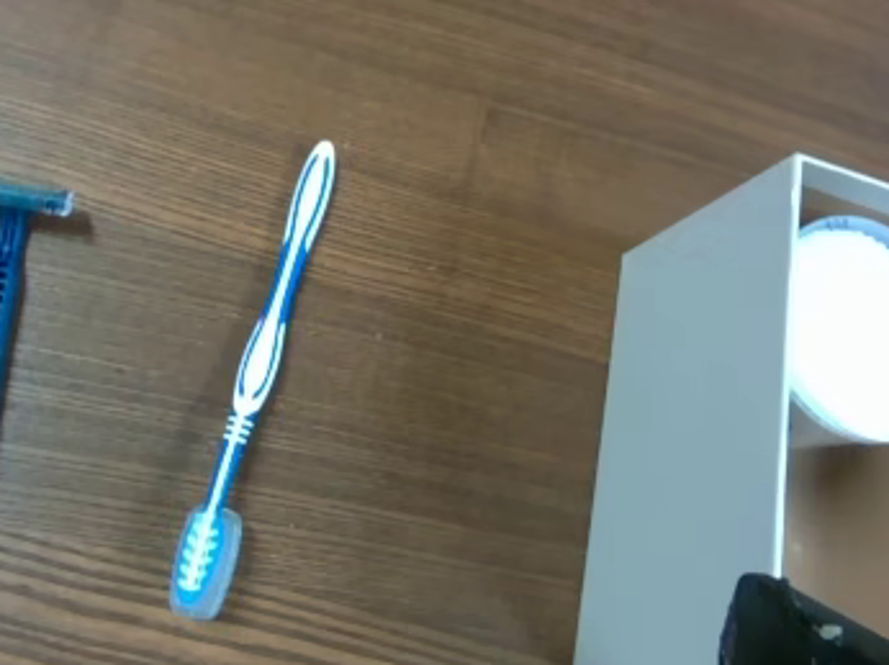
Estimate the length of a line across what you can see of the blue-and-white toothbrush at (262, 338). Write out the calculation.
Actual size ~ 18.1 cm
Edge pixels: (191, 617), (310, 152)
Size in the image = sqrt((310 - 191)**2 + (617 - 152)**2) = 480 px
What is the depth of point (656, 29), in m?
0.404
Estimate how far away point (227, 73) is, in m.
0.346
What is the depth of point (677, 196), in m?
0.381
